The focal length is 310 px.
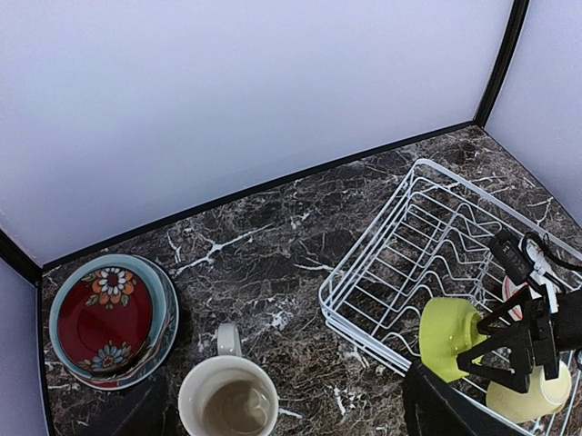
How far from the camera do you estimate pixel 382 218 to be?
1.759 ft

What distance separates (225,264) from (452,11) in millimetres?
658

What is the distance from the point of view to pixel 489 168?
61.8cm

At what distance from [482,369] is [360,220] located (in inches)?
13.39

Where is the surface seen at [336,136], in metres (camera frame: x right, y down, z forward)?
(0.108, -0.167, 0.609)

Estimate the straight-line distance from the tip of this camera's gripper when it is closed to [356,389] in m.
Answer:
0.33

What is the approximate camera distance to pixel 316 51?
17.71 inches

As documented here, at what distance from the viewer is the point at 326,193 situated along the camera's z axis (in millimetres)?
576

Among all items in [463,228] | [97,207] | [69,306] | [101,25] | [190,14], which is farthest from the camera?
[463,228]

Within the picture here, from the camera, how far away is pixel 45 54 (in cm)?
27.6

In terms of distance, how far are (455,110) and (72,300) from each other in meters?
0.93

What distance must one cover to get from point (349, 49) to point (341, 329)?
44.3 centimetres

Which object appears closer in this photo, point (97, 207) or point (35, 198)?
point (35, 198)

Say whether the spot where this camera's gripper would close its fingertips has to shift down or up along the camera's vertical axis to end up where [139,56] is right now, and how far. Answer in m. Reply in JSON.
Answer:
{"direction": "up", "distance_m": 0.270}

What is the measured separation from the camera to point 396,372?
1.220ft

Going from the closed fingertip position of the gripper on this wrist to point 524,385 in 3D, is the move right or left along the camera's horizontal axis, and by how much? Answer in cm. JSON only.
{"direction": "right", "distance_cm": 20.5}

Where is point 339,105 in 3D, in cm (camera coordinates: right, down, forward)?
(10.5, -21.3, 55.3)

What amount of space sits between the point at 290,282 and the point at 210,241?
0.15 metres

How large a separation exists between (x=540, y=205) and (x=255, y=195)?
2.101ft

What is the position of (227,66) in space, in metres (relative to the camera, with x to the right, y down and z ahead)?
(-0.081, -0.222, 0.413)

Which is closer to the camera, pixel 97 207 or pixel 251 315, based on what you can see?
pixel 251 315

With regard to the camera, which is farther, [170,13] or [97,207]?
[97,207]

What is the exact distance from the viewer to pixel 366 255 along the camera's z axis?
487mm

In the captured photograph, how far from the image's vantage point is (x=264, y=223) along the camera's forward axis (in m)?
0.54

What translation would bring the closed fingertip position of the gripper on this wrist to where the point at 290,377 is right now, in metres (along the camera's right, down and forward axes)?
(0.007, 0.155, 0.285)

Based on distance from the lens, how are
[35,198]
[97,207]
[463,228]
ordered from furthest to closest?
[463,228], [97,207], [35,198]

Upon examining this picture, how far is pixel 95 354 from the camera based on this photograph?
33.7 cm
